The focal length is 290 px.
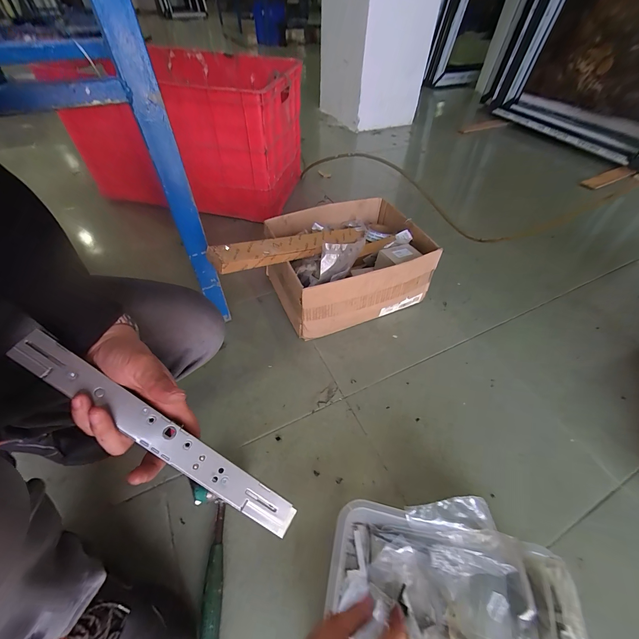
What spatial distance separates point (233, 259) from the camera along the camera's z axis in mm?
599

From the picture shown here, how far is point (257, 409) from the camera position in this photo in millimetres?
668

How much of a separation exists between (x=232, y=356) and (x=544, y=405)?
77.1 cm

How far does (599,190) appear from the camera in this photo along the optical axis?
1496mm

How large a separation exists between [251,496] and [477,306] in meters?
0.836

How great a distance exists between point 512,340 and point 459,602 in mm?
615

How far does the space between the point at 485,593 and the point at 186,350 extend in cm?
56.0

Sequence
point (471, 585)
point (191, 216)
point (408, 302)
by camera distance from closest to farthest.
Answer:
point (471, 585)
point (191, 216)
point (408, 302)

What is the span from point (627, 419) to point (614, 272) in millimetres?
594

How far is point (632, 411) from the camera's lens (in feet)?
2.287

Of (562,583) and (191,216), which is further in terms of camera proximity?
(191,216)

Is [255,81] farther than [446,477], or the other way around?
[255,81]

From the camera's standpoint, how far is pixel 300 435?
63.2 cm

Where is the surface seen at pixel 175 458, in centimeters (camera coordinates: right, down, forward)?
(-14.1, 13.7, 28.6)

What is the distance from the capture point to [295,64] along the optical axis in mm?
1130

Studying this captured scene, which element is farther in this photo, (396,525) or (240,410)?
(240,410)

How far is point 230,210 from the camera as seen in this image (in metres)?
1.166

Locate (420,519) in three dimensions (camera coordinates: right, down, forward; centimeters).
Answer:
(16.5, 32.6, 47.4)

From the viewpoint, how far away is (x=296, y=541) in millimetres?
530

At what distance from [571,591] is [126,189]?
164.7 centimetres

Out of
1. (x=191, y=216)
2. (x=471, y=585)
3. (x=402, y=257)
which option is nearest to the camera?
(x=471, y=585)

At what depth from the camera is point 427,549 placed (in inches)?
18.45

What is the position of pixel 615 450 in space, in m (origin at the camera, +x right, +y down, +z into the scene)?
(0.646, 0.286, 0.636)
